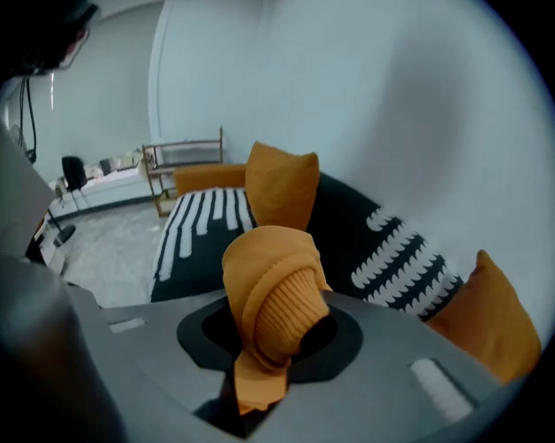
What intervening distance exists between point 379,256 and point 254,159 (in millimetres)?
615

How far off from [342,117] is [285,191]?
1.043ft

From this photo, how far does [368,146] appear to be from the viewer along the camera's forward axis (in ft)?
0.963

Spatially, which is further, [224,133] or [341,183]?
[224,133]

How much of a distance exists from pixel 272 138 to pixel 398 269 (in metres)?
0.907

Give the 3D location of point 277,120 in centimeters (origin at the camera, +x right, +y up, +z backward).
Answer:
(-0.2, 61.5, -69.6)

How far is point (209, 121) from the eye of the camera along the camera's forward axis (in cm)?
105.2

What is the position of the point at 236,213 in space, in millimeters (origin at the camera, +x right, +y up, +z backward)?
(-197, 36, -625)

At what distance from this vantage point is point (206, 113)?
993mm

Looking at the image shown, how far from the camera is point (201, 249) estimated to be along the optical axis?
42.7cm

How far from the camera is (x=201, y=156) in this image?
1.412 metres

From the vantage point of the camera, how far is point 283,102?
610mm

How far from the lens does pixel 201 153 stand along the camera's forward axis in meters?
1.384

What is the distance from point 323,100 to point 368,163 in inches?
12.67

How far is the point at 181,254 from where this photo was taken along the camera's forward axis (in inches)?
15.56

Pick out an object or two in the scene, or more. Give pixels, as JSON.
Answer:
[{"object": "cloth", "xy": [275, 305]}]

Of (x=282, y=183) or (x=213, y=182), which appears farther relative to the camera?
(x=213, y=182)

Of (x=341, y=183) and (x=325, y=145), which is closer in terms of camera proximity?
(x=341, y=183)
